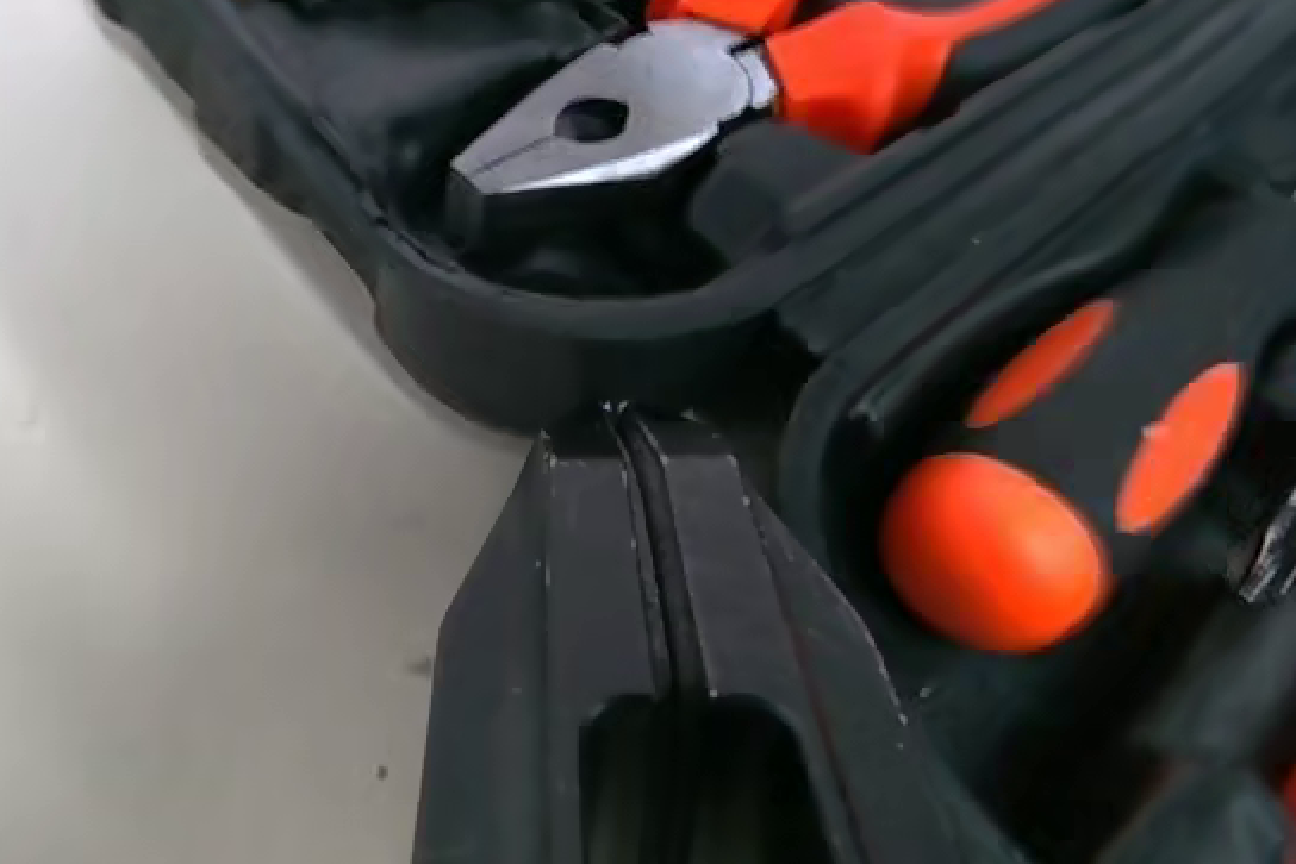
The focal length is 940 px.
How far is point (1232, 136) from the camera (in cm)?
13.6
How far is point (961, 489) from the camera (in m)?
0.092
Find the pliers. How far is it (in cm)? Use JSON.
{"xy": [780, 51], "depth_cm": 12.3}
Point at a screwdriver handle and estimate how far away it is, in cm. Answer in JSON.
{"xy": [1042, 491], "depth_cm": 9.1}
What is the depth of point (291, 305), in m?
0.120
